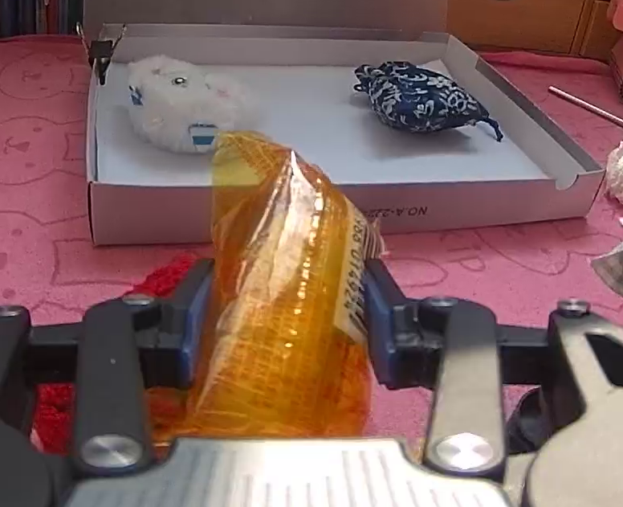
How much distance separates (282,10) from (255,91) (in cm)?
9.3

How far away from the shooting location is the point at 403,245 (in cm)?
31.1

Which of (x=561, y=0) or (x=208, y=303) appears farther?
(x=561, y=0)

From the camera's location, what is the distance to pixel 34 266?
25.5cm

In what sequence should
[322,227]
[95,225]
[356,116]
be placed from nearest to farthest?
1. [322,227]
2. [95,225]
3. [356,116]

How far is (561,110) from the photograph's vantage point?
0.50 metres

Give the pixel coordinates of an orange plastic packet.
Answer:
[291,271]

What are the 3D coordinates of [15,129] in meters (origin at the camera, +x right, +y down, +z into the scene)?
(-0.186, -0.071, 0.339)

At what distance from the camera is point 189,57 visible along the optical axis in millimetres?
442

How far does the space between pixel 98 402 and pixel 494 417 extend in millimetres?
51

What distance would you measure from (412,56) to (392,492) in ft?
1.59

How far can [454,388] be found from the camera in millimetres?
80

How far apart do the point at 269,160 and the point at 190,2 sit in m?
0.34

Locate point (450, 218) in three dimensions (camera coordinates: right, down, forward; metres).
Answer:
(0.075, -0.017, 0.320)

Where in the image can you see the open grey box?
[372,219]

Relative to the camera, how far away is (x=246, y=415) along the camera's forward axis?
11.3 centimetres

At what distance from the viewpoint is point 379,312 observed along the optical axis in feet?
0.40

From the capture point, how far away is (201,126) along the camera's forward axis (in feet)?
1.07
